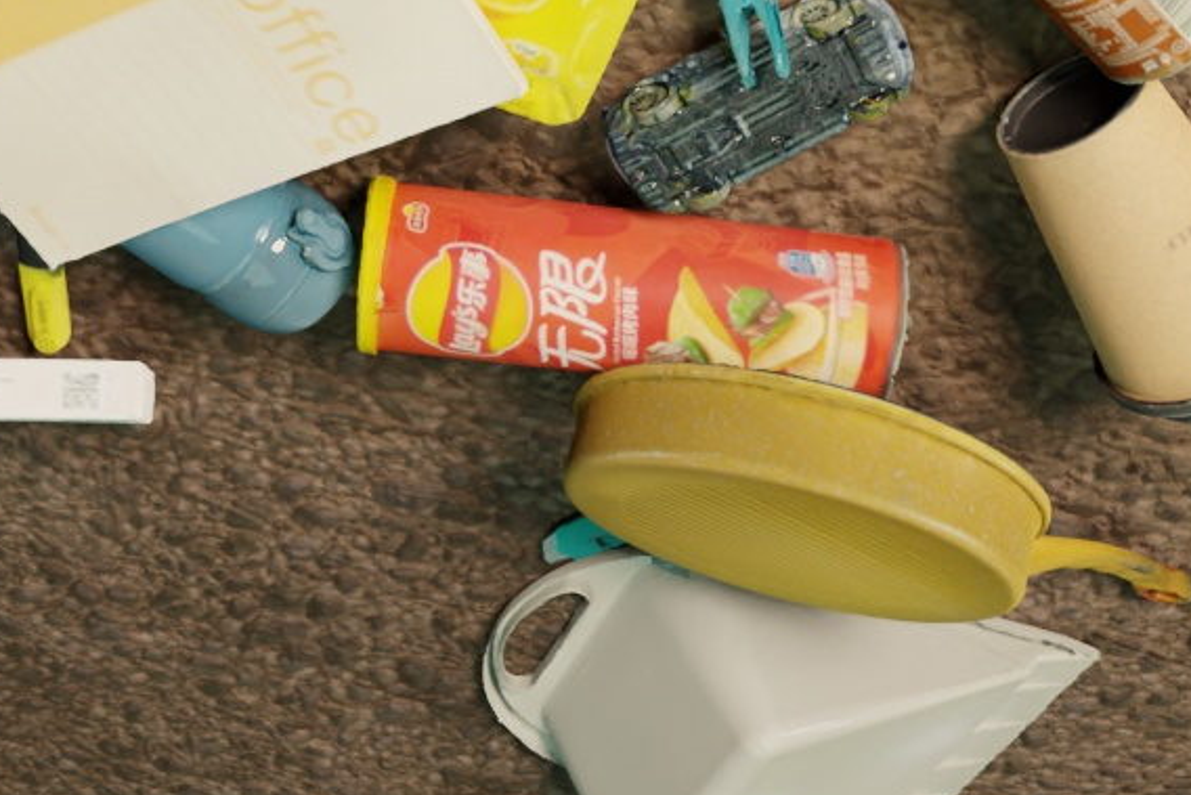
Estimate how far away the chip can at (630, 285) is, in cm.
77.5
